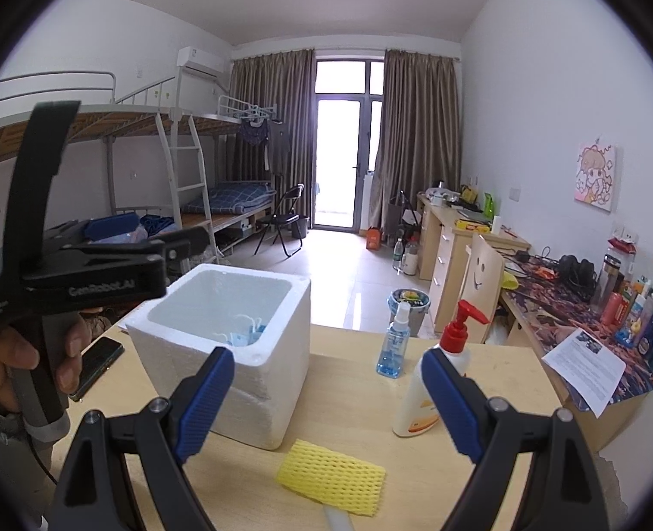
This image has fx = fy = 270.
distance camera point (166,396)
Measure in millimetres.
261 millimetres.

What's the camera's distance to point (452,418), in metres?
0.079 metres.

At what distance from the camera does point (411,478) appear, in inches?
8.9 inches.

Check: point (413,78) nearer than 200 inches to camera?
Yes.

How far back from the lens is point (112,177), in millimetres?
1804 millimetres.

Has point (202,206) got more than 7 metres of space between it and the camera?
No.

